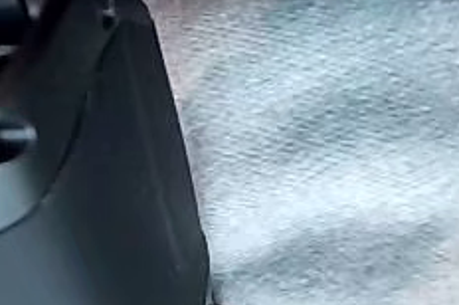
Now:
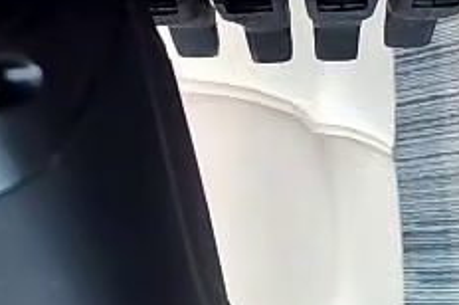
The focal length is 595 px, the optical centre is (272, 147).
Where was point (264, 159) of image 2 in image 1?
out of view
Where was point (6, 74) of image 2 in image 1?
on the gripper
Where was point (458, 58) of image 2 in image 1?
out of view
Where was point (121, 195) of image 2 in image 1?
on the gripper
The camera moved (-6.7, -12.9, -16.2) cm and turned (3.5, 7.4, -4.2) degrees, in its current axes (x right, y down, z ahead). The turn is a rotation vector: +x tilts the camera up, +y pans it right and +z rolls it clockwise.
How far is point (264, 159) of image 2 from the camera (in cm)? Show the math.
In image 1: out of view, so can't triangulate
Depth by eye: about 39.1 cm
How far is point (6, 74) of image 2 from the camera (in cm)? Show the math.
In image 1: it moves with the camera, so can't triangulate
Depth by eye: about 4.8 cm
